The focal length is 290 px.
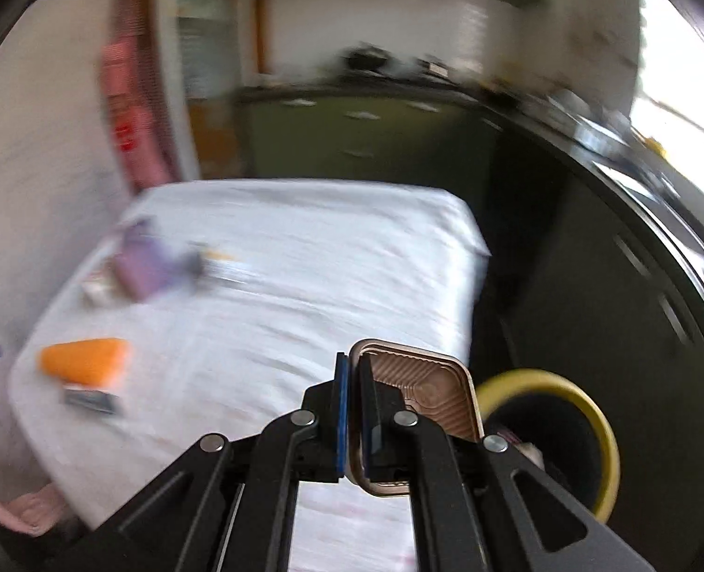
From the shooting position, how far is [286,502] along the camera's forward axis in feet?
0.162

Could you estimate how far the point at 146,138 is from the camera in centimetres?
82.2

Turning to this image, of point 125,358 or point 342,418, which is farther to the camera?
point 125,358

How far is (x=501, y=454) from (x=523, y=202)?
108.1 cm

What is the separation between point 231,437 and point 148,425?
0.087 meters

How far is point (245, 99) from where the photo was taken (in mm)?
1244

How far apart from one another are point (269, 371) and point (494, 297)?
1157mm

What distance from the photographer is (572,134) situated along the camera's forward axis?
775 mm

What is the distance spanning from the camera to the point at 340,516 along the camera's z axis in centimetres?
15.5

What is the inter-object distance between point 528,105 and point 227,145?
1569 mm

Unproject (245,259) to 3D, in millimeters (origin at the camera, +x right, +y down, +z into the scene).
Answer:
(-135, -34, 347)

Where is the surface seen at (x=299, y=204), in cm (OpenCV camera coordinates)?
(-8.2, -12.8, 43.5)

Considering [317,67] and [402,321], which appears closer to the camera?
[402,321]

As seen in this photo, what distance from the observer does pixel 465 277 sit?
332 mm

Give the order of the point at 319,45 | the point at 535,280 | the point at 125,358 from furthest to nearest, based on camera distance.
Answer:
the point at 319,45 → the point at 535,280 → the point at 125,358

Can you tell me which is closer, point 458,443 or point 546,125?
point 458,443

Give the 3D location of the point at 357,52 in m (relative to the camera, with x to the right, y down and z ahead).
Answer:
(0.033, -1.264, 1.176)

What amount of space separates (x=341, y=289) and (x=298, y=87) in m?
1.526

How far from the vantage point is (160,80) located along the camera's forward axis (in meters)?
0.698

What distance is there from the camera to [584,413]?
24.1 cm

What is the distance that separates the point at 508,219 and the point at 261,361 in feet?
3.637

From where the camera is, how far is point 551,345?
711 mm

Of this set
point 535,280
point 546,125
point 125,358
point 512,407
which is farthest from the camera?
point 546,125
